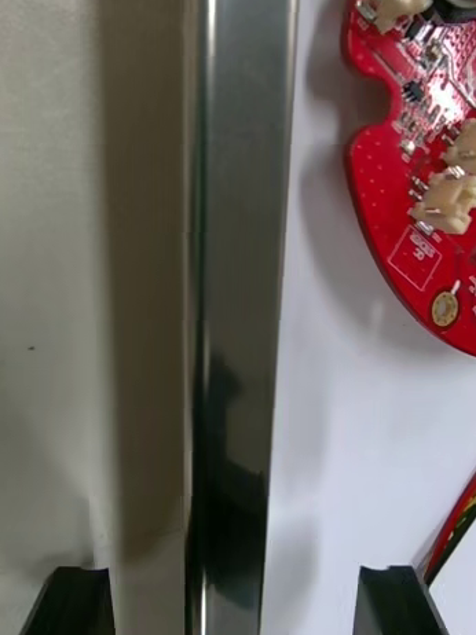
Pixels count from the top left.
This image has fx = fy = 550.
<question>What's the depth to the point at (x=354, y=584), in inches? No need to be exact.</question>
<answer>Roughly 5 in.</answer>
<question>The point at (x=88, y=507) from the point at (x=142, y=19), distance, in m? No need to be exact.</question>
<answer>Roughly 0.08 m.</answer>
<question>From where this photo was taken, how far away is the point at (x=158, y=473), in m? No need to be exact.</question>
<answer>Roughly 0.10 m.</answer>
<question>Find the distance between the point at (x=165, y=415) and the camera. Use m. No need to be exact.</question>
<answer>Roughly 0.10 m.</answer>
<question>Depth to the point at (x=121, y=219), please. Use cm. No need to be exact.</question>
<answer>Roughly 9 cm.</answer>
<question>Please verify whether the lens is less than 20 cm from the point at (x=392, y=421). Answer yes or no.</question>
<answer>Yes.</answer>
